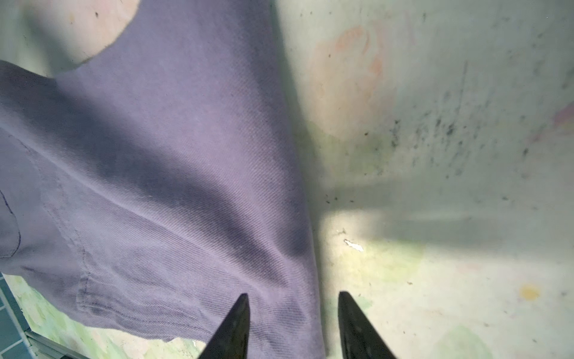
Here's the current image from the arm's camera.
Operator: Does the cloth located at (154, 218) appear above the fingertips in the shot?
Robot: yes
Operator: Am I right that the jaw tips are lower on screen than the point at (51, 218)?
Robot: yes
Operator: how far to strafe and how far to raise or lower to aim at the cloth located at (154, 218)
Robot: 8.3 centimetres left / 1.5 centimetres up
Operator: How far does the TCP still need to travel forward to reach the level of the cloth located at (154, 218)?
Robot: 4.2 centimetres
